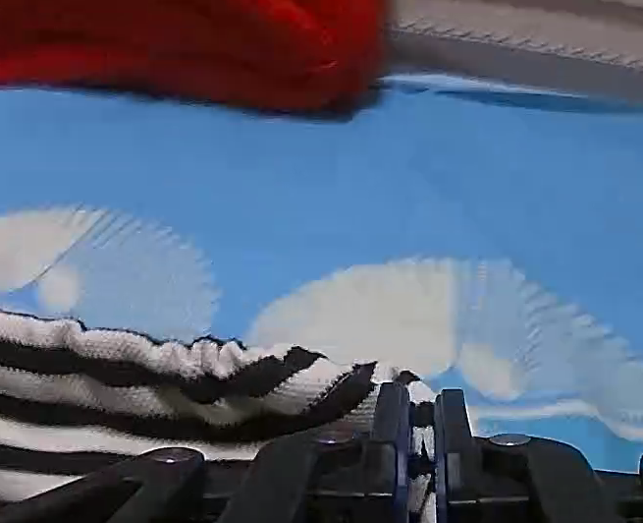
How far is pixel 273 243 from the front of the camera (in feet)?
1.911

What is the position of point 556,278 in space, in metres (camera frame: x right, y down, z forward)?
(0.180, 0.014, 0.544)

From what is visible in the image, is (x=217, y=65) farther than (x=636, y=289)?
Yes

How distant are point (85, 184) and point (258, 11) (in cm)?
26.8

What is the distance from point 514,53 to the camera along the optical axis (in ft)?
3.757

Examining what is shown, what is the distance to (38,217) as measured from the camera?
1.964 ft

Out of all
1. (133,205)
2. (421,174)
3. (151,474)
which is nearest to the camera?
(151,474)

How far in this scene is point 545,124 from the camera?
862mm

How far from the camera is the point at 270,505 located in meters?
0.082

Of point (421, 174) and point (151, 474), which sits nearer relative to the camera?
point (151, 474)

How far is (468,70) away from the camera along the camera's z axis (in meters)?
1.029

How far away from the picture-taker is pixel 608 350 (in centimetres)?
46.4

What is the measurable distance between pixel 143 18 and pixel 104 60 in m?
0.082

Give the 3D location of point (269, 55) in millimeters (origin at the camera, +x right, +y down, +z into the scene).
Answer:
(-61, -228, 798)

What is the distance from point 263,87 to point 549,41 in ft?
2.032

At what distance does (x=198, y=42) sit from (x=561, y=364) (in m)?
0.563

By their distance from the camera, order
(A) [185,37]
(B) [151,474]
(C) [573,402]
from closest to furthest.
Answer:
(B) [151,474]
(C) [573,402]
(A) [185,37]

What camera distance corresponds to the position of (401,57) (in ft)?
3.502

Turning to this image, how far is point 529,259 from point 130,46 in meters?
0.545

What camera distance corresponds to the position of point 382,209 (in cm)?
63.7

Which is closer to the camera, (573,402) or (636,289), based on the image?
(573,402)

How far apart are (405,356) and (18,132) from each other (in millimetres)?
533

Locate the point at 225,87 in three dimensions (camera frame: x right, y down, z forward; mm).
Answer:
(-116, -202, 841)
